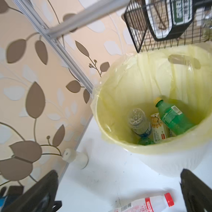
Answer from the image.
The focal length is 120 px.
Query: How much further along its pointing direction must the tool tip go to reach the level of the bin near (167, 161)? No need to be exact.
Result: That'd be 11 cm.
Query: Horizontal alignment with the bin near (167, 161) requires moving which way, left or right?
Result: Hmm, right.
